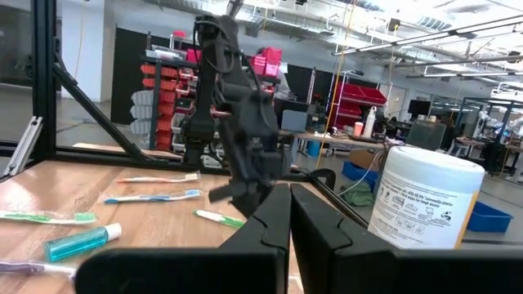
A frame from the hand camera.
With fingertips that can travel 0.47 m in a straight line, would the gripper fail to reach the white cylinder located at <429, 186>? Return a boolean.
False
If the robot picked up the white cap located at <113, 229>, which horizontal direction would it need to carry it to reach the white cylinder?
right
If the camera-carrying gripper advances 0.39 m, do the fingertips stop short of the point even with the white cap located at <113, 229>? Return a boolean.
False
